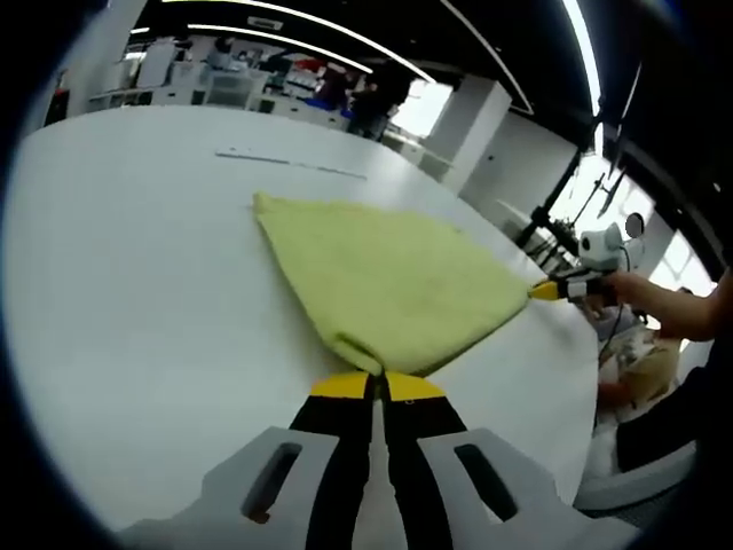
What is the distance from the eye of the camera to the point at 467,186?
4893 mm

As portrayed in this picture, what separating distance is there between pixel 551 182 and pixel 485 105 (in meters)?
1.906

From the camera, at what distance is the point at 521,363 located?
202 millimetres

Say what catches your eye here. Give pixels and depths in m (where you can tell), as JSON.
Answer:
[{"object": "white table", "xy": [138, 287]}, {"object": "yellow-green garment", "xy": [389, 281], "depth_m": 0.200}]

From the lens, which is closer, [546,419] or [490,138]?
[546,419]

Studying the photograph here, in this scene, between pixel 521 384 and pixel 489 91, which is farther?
pixel 489 91

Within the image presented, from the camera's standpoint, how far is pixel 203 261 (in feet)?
0.450

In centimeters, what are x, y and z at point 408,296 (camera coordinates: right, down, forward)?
(2.5, 2.2, 19.4)

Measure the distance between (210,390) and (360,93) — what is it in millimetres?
2564

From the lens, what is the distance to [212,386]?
86 mm

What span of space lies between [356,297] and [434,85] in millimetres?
6182

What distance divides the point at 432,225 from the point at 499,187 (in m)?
4.957

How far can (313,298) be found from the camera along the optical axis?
144 millimetres

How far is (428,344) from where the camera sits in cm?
15.8

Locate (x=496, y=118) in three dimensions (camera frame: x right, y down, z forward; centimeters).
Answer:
(230.2, -290.2, 361.9)

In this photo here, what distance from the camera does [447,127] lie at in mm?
3952

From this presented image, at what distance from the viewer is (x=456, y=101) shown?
3.697m

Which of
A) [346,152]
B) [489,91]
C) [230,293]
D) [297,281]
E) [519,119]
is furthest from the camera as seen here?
[519,119]
